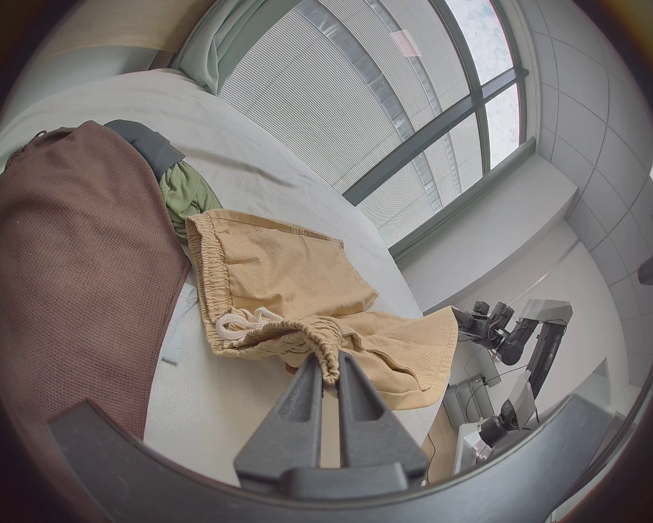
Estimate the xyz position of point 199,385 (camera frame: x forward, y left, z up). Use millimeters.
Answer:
(121, 119, -116)

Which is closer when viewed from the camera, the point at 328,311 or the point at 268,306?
the point at 268,306

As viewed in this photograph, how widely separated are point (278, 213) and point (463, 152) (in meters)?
2.06

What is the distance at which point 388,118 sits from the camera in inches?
41.05

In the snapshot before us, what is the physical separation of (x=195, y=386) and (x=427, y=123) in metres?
1.90

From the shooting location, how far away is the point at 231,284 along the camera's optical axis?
0.615 feet

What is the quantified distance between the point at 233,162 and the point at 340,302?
418 millimetres

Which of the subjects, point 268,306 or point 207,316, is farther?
point 268,306

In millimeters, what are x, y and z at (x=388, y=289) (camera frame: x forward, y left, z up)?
(759, -278, -121)

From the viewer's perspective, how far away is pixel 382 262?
1.01m

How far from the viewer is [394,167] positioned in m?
1.28

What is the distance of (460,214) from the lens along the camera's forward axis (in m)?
1.75

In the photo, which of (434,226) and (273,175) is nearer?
(273,175)

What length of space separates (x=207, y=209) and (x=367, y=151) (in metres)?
1.39

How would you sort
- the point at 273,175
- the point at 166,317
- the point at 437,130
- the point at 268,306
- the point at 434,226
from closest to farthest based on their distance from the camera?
the point at 166,317, the point at 268,306, the point at 273,175, the point at 437,130, the point at 434,226

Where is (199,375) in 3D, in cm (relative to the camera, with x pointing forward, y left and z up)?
(12.8, 12.2, -10.8)

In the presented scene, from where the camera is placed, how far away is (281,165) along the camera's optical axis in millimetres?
630

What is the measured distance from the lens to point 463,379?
175.5 centimetres

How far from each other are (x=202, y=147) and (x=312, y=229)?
35.5cm

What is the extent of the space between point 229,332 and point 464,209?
8.037ft

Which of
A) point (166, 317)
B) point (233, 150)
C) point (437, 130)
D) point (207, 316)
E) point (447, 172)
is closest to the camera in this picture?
point (166, 317)

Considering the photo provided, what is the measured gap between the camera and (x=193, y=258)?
0.18m

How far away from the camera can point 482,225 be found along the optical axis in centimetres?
158.3
